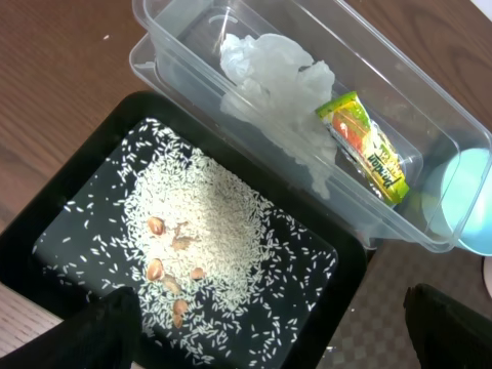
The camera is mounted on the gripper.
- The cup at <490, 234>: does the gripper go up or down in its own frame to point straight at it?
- Down.
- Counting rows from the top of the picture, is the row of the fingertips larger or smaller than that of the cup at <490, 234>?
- Larger.
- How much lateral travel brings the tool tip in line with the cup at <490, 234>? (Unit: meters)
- Right: 0.257 meters.
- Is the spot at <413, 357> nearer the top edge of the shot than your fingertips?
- No.
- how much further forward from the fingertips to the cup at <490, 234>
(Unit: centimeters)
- 25.1 centimeters.
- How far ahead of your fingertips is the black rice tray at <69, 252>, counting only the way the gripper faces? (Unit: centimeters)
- 15.9 centimeters.
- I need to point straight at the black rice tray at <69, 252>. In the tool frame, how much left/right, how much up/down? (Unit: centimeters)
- Left: 17.3 centimeters / down: 10.5 centimeters.
